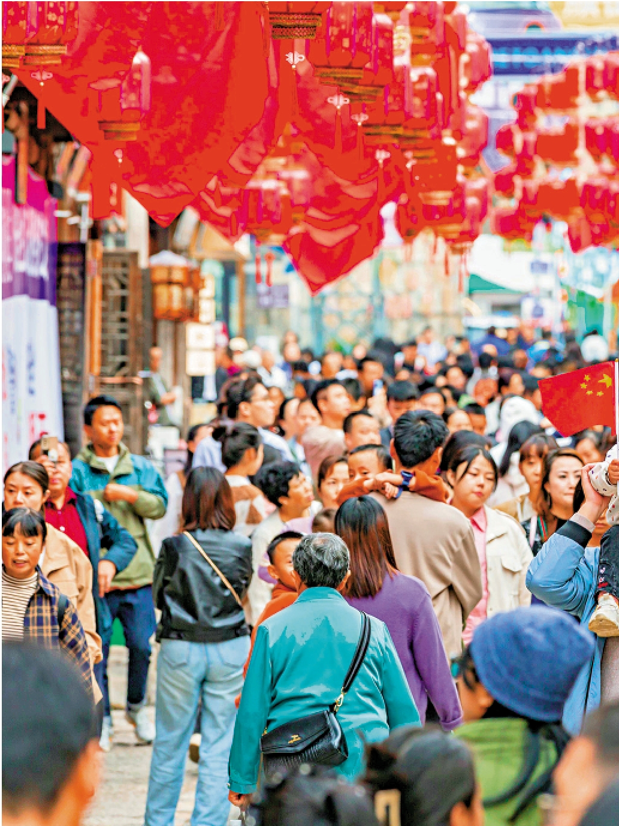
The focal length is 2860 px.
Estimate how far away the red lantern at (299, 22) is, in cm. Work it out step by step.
Opposite edges: (267, 6), (332, 4)
True span ≈ 31.6 cm
Apparent span = √((332 - 267)² + (6 - 4)²) = 65 px
Distance = focal length · true span / apparent span = 2860 · 31.6 / 65 = 1390.4 cm
